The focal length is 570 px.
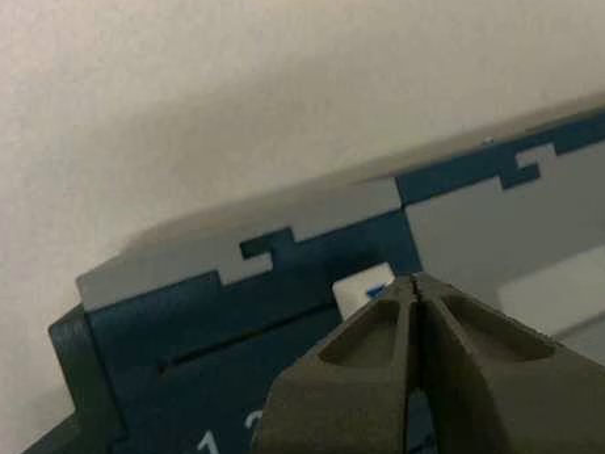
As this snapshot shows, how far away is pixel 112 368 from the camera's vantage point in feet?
0.554

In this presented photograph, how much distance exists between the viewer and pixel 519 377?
0.263ft

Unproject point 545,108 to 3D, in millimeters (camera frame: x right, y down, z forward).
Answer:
(129, -63, 286)

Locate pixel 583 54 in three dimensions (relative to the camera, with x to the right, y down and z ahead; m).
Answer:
(0.153, -0.094, 0.290)

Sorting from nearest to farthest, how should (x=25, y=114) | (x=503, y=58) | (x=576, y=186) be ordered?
(x=576, y=186) < (x=25, y=114) < (x=503, y=58)

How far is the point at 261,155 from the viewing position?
0.261m

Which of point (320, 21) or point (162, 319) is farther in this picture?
point (320, 21)

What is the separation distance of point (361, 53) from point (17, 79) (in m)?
0.147

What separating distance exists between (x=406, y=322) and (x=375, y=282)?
0.072 m

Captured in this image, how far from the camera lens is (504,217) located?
0.191 metres

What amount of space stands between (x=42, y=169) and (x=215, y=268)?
114mm

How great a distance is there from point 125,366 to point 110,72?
136mm

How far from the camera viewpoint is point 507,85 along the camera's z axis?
0.282 meters

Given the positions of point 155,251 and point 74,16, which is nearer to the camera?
point 155,251

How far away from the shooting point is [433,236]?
18.6cm

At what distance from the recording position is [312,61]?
0.867ft

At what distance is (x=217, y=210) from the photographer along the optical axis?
0.258 meters

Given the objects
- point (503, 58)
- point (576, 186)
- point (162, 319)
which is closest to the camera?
point (162, 319)

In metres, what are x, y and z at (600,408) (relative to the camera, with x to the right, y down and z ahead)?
(0.039, 0.024, 0.070)

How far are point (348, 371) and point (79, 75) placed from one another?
0.207m

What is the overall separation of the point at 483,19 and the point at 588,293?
156 mm

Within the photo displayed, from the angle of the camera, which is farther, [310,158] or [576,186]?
[310,158]

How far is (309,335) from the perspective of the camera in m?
0.179
